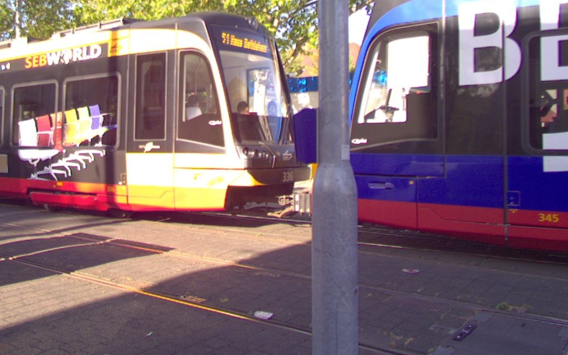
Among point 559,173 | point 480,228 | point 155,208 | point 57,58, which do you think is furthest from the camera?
point 57,58

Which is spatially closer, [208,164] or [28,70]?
[208,164]

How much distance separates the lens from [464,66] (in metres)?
6.85

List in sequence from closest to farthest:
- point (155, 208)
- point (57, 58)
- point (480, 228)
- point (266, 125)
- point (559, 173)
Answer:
point (559, 173) < point (480, 228) < point (266, 125) < point (155, 208) < point (57, 58)

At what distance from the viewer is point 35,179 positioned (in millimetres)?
10012

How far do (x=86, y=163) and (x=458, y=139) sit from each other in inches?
231

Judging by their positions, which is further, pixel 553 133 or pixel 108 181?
pixel 108 181

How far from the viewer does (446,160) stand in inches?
271

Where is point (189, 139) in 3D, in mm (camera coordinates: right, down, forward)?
(-1404, -541, 8208)

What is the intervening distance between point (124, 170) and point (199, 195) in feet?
4.97

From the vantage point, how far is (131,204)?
29.1 ft

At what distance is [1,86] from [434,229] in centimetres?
871

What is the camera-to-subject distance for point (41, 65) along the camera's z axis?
32.6 ft

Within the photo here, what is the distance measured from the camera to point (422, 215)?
707 centimetres

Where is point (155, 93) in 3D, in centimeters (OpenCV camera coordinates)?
(-201, -127, 853)

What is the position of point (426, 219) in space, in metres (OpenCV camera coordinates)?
(1.62, 0.46, 7.06)

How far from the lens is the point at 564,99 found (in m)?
6.28

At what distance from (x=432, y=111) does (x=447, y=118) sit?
0.25 metres

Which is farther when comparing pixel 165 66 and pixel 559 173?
pixel 165 66

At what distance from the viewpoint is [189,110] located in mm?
8272

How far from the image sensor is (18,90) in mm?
10395

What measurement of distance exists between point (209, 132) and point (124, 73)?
1906 mm

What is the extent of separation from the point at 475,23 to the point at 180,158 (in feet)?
14.0
